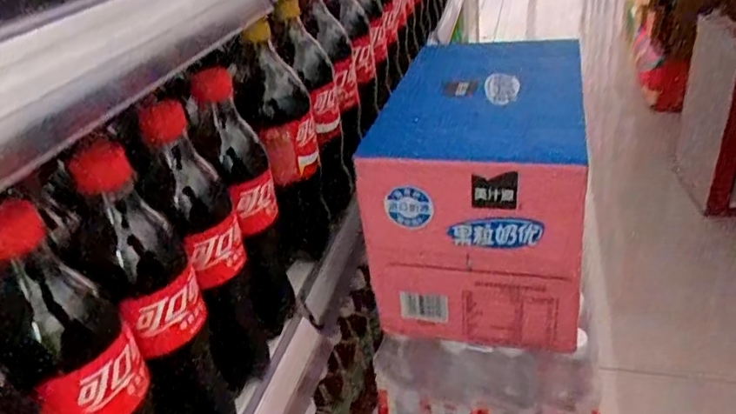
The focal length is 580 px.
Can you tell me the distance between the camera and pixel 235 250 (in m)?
0.42

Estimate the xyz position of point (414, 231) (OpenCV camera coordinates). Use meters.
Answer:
(0.042, 0.022, 0.529)

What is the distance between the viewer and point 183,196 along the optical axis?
15.42 inches

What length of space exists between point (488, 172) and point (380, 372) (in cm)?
27.7

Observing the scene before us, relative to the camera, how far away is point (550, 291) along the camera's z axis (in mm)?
528

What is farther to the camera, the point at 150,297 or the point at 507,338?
the point at 507,338

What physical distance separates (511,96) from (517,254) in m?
0.17

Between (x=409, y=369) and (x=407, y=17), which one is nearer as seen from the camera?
(x=409, y=369)

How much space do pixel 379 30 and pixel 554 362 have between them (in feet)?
1.63

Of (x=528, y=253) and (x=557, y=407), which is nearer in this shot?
(x=528, y=253)

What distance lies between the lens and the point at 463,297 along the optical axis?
1.840ft

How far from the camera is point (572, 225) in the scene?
19.18 inches

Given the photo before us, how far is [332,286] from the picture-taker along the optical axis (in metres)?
0.60

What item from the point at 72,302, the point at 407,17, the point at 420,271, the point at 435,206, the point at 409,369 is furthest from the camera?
the point at 407,17

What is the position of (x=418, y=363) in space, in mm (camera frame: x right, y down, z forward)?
(53, 166, 618)

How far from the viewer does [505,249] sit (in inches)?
20.14

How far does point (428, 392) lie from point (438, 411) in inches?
1.02

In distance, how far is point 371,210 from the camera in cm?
53.2

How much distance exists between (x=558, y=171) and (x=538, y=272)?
0.10 metres

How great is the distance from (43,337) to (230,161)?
7.44 inches

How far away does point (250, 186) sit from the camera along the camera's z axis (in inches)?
17.60

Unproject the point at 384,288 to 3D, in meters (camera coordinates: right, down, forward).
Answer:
(0.017, 0.082, 0.586)

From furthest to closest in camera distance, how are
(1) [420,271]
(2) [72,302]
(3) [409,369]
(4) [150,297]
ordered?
(3) [409,369] > (1) [420,271] > (4) [150,297] > (2) [72,302]
